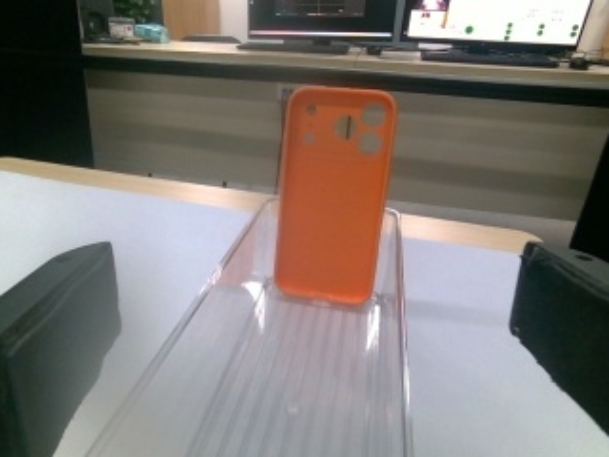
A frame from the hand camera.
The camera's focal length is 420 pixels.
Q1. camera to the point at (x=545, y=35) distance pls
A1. Approx. 149.4 centimeters

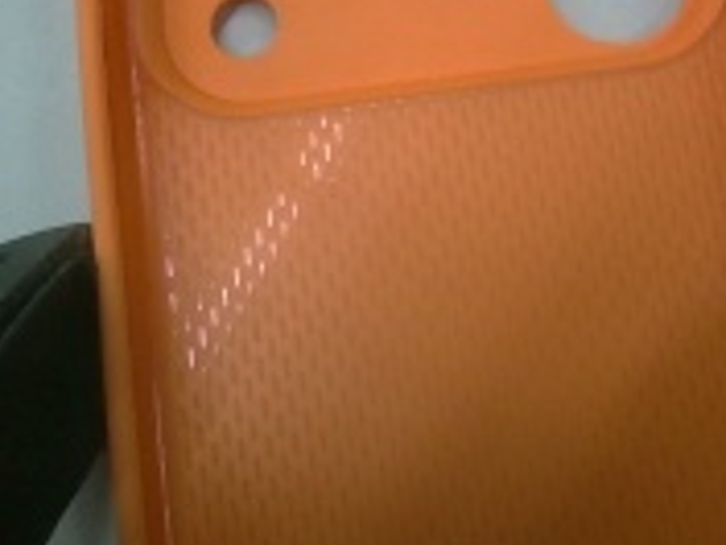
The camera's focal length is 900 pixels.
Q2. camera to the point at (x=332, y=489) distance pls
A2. Approx. 8.8 centimeters

